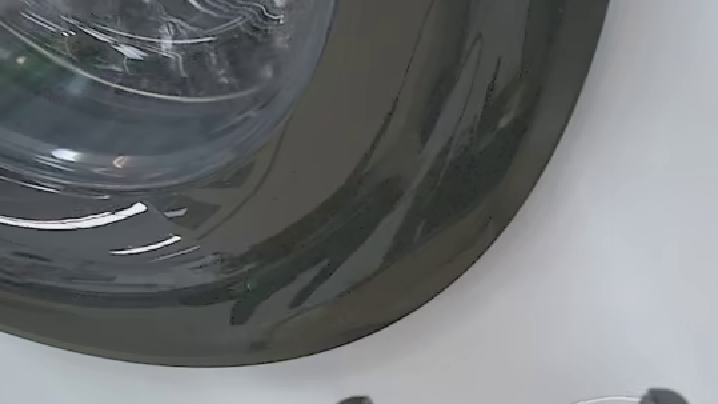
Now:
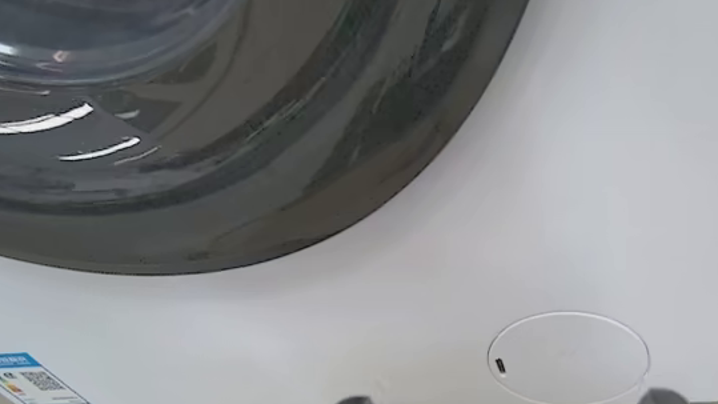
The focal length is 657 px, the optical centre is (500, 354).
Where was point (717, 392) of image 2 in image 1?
out of view
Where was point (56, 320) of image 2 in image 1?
out of view
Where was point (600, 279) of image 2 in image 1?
[656, 361]
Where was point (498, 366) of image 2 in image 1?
out of view
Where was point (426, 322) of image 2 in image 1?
out of view
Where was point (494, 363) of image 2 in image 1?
out of view
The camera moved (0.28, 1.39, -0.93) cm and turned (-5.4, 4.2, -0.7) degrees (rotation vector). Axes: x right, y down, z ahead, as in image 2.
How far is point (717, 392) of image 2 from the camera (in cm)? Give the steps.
In image 1: out of view, so can't triangulate
Depth ≈ 47.6 cm
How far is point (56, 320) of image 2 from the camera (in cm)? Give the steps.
In image 1: out of view, so can't triangulate
Depth ≈ 42.8 cm
